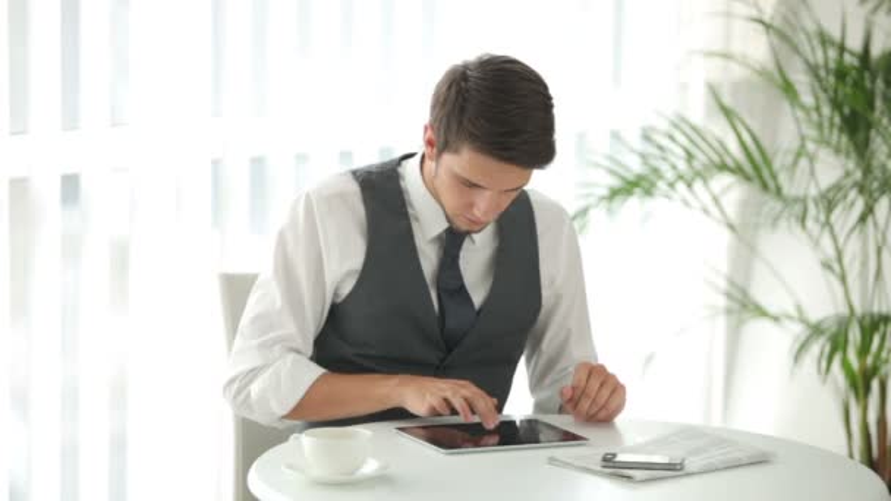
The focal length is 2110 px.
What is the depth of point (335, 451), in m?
2.760
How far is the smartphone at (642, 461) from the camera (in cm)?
288.3
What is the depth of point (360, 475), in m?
2.783
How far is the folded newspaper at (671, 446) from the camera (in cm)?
297.7
